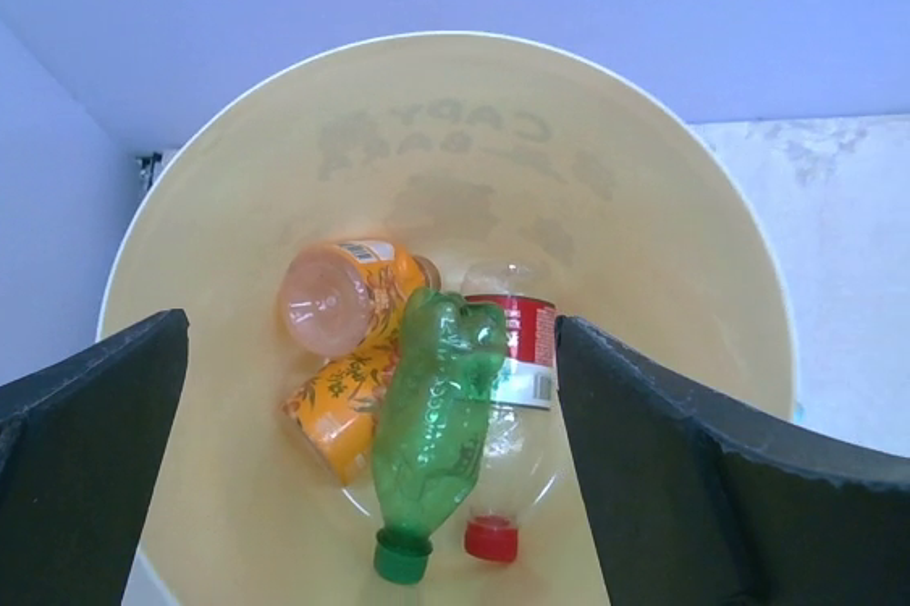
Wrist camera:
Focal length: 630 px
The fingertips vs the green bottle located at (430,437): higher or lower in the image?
higher
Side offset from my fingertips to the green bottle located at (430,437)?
2.3 cm to the right
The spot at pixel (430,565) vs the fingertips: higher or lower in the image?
lower
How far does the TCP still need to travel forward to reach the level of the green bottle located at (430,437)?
5.6 cm
